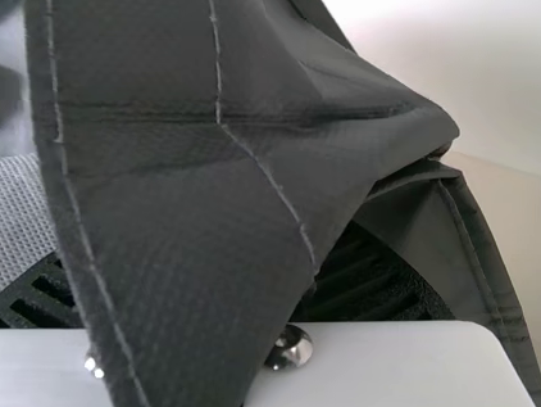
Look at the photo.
Depth of pixel (x=528, y=258) from the viewer? Report lengths in cm. Leave out the unit.

37.2

Pixel (x=441, y=12) and pixel (x=528, y=258): distance? Report lengths in cm. Leave out the unit.

18.9

Based on this photo, what's the distance between pixel (x=374, y=19) and pixel (x=504, y=114)? Report lengths in cm. Leave out the unit.

12.2

What is the distance between the camera and pixel (x=504, y=114)? Report lengths in cm. Leave out the unit.

37.6

Tell me by how much pixel (x=410, y=46) is farther from the camera than pixel (x=441, y=12). Report lengths in cm. Leave out the unit.

5.0

